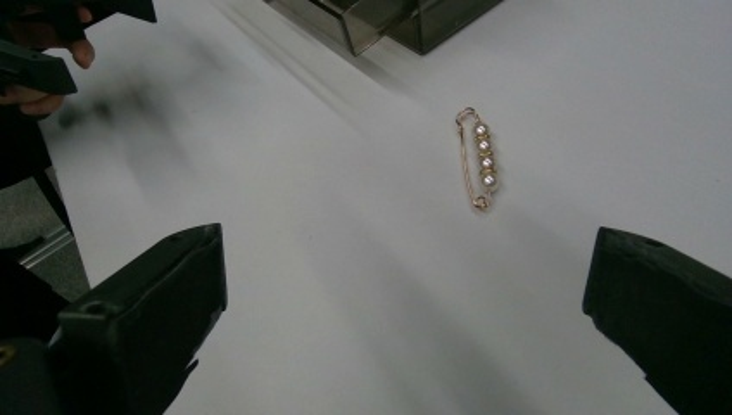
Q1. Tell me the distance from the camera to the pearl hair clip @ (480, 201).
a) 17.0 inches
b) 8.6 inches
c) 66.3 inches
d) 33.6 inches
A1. b

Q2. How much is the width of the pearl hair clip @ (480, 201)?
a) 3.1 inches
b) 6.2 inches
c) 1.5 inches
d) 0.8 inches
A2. d

